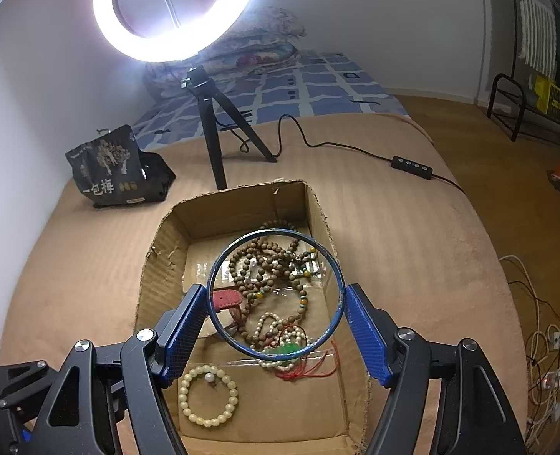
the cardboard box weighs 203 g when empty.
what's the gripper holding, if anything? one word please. ring
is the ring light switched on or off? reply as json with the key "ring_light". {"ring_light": "on"}
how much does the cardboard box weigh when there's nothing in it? it weighs 203 g when empty.
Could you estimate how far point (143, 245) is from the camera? 31.2cm.
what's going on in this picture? a two-fingered gripper holds a shiny blue ring over an open cardboard box of beaded jewellery, with a lit ring light on a tripod and a bed behind it.
